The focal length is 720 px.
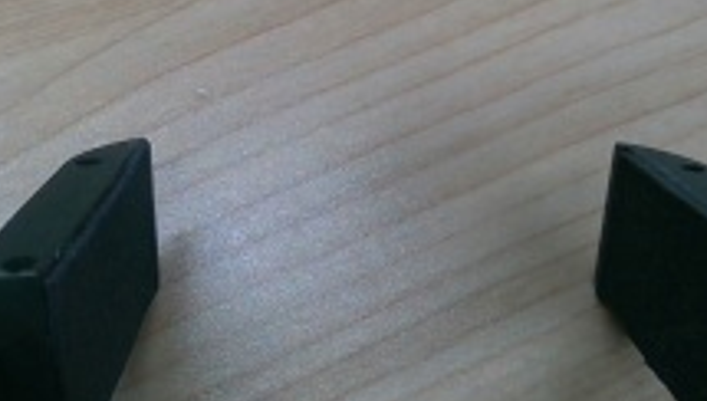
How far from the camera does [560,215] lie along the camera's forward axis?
115mm

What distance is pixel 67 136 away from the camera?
116 millimetres

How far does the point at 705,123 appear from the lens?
0.124m

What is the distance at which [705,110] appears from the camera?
0.125m

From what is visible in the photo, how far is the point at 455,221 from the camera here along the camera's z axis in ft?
0.373

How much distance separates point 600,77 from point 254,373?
77 millimetres

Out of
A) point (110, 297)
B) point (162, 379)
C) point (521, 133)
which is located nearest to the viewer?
point (110, 297)

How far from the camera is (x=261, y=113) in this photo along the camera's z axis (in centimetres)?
12.0

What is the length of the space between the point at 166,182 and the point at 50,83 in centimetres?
2.9

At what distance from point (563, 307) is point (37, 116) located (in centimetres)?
9.0

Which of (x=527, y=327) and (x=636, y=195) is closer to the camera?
(x=636, y=195)

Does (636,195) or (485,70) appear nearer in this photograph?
(636,195)

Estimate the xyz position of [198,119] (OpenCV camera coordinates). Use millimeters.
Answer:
(-26, -14, 119)

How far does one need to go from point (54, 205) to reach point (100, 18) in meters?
0.064

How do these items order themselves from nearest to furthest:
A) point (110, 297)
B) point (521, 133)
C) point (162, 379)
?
point (110, 297), point (162, 379), point (521, 133)

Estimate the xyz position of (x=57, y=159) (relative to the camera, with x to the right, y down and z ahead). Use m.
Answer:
(-0.049, -0.007, 0.114)

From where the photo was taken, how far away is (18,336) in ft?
0.210

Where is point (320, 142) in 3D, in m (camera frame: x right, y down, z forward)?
(-0.006, -0.010, 0.118)

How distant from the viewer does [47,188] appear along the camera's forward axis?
0.078 m

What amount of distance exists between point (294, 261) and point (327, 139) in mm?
22

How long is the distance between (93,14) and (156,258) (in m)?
0.052

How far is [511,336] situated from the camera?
4.19 inches

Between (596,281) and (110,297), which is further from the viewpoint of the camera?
(596,281)
